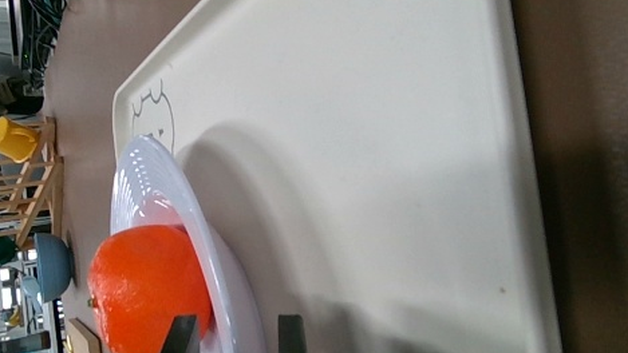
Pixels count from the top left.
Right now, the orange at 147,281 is 8.3 cm from the gripper tips.
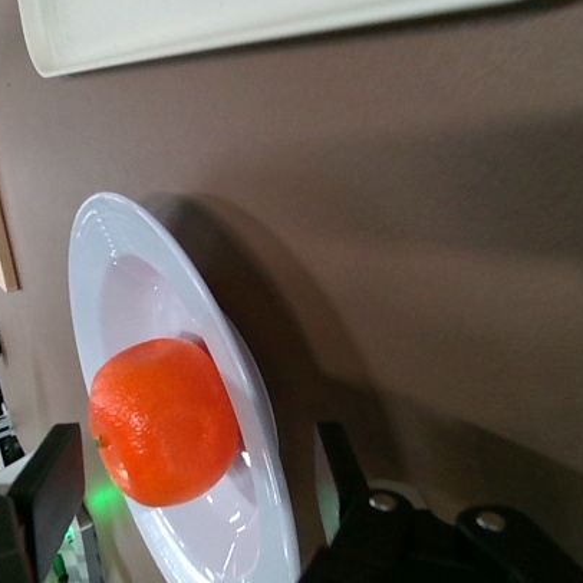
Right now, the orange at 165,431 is 5.3 cm from the gripper tips.
